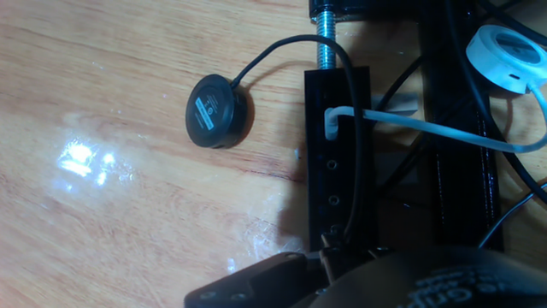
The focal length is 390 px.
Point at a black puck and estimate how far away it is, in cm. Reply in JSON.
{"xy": [217, 103], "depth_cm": 30.7}
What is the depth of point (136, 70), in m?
0.362
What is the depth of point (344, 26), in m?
0.337
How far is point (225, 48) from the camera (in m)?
0.352
